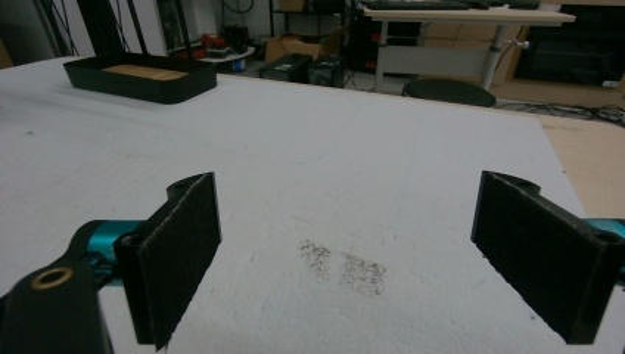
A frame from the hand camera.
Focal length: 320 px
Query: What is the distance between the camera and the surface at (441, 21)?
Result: 129.9 centimeters
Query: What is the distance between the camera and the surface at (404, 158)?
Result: 27.8 centimeters
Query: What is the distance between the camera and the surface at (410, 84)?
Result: 115.1 centimeters
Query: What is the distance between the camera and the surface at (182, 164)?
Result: 26.9 centimeters
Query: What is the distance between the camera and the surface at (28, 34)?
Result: 167.7 centimeters
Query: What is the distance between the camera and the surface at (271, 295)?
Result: 16.3 centimeters
